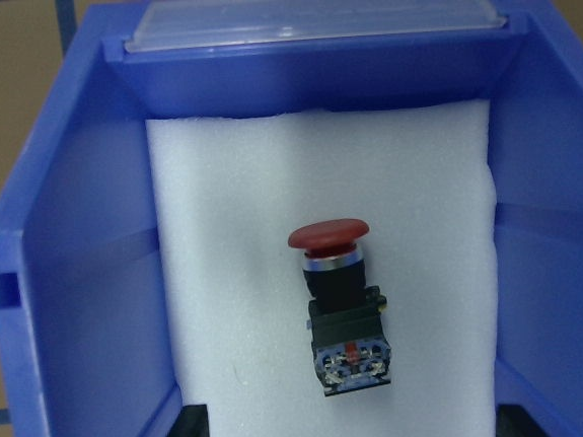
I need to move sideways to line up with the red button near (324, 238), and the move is 1 centimeter to the left.
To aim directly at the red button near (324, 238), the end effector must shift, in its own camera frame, up.
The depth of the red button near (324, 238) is 21 centimeters.
